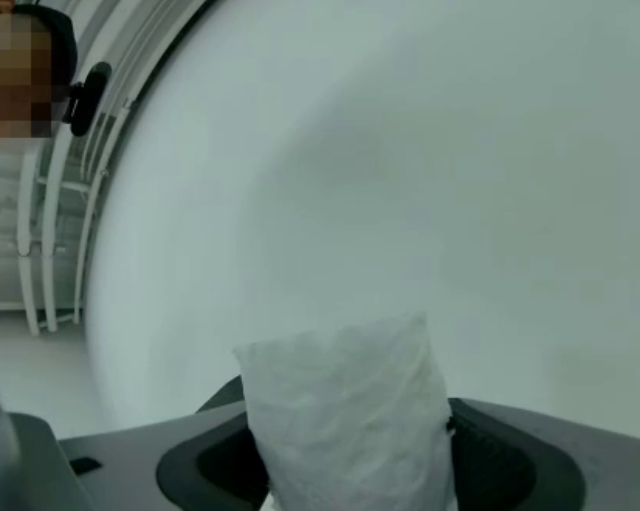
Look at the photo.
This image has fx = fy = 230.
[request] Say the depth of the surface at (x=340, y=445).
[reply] Around 6.0 cm.
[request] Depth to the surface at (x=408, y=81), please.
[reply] 22.1 cm or so.
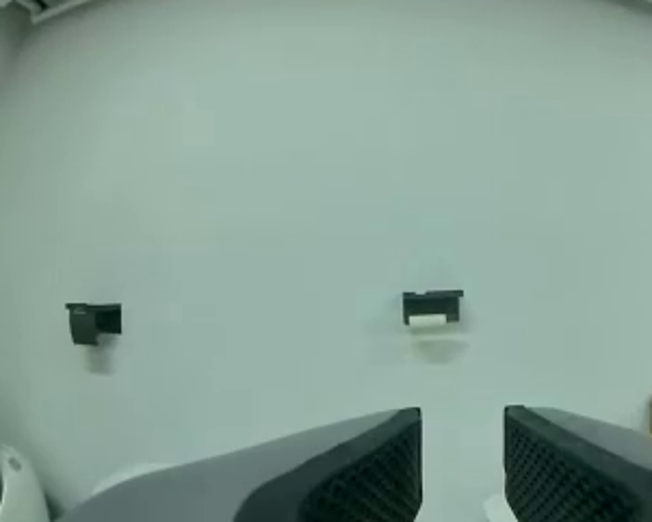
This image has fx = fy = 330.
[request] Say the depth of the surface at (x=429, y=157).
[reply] Around 104.3 cm.
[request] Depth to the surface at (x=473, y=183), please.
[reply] 100.2 cm or so.
